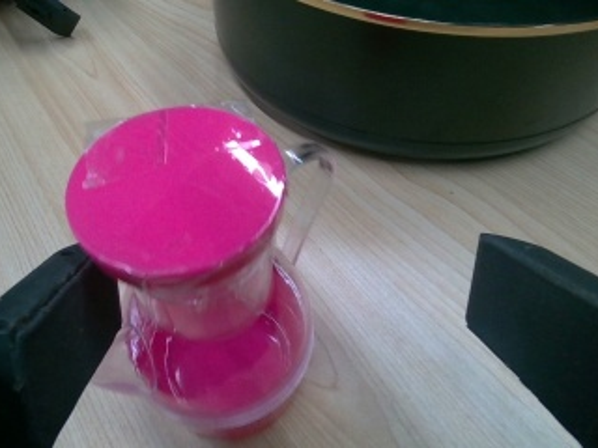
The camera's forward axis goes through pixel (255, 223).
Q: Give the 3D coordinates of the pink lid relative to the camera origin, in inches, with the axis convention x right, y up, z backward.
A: (-0.6, 0.3, -3.0)
